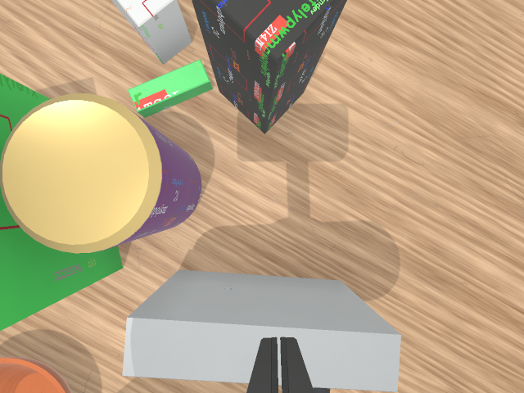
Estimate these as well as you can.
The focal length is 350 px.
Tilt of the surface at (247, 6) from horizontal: 0 degrees
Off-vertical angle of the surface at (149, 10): 89 degrees
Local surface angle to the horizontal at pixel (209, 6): 90 degrees
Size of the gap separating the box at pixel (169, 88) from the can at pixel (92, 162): 0.02 m
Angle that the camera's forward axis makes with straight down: 2 degrees
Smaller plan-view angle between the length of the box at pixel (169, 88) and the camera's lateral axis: 24 degrees
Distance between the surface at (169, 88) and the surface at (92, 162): 0.12 m
